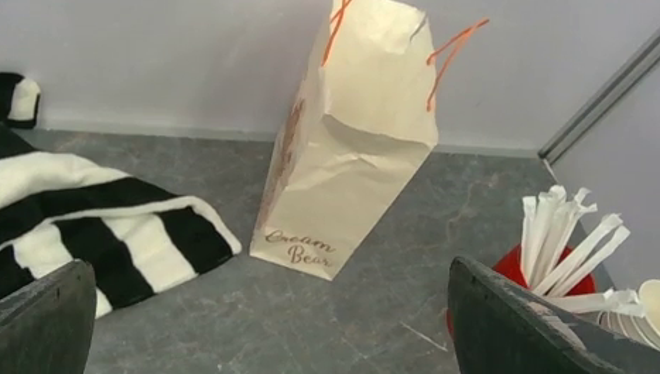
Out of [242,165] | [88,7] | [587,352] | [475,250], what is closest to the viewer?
[587,352]

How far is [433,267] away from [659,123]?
430 mm

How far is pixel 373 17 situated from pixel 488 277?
56.4cm

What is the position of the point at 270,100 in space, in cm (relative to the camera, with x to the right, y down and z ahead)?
(-8.6, -12.2, 86.5)

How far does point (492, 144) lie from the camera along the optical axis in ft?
3.575

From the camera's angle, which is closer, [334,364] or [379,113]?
[379,113]

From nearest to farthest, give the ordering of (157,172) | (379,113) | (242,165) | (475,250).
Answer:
(379,113) → (157,172) → (242,165) → (475,250)

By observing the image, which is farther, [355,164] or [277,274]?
[277,274]

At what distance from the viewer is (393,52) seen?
640 millimetres

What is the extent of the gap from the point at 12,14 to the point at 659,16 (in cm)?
87.6

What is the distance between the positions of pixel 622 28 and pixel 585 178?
271 millimetres

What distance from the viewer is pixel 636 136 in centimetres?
100.7

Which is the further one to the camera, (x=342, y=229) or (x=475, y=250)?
(x=475, y=250)

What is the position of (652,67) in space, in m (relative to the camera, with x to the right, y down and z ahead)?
(0.492, -0.184, 0.982)

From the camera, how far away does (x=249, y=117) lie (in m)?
0.881

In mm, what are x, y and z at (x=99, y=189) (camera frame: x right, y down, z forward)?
(-275, 3, 707)

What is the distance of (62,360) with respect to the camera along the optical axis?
0.397 ft

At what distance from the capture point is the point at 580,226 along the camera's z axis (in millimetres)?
1058

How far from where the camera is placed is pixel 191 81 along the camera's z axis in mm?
799

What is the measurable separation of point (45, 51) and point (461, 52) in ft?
1.828

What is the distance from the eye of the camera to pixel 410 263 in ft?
2.789

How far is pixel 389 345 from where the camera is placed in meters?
0.758

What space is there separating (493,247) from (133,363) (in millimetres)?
552
